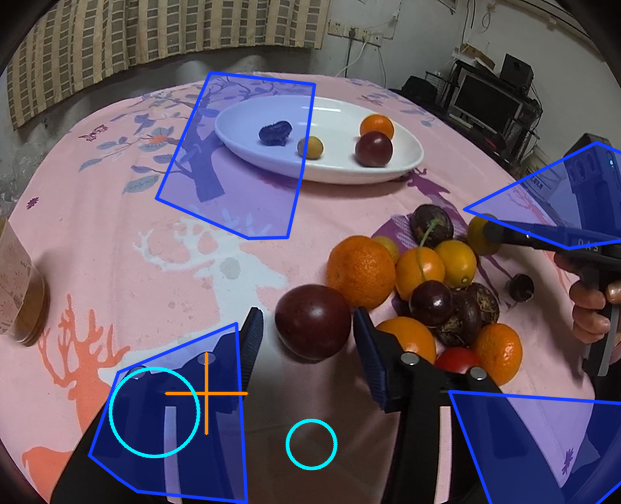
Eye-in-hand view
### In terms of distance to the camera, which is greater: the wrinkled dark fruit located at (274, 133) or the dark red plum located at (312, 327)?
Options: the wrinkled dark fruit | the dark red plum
the wrinkled dark fruit

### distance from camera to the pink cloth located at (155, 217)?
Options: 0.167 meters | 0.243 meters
0.167 meters

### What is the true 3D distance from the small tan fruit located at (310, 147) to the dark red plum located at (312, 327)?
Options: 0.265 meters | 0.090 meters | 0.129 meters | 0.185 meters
0.185 meters

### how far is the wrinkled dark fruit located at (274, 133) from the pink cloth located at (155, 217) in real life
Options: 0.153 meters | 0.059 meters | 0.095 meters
0.153 meters

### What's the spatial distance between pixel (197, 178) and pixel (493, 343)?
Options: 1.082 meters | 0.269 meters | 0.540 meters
0.269 meters

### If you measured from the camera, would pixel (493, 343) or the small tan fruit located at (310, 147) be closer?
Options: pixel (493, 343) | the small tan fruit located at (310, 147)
pixel (493, 343)

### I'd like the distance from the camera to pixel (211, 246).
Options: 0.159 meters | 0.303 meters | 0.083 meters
0.159 meters

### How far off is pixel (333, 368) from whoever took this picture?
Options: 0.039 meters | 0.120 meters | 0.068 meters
0.120 meters

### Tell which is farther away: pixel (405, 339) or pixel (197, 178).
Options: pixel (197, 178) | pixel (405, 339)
pixel (197, 178)

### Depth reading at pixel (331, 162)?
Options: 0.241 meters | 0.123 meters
0.241 meters

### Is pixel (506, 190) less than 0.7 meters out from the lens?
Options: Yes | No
Yes

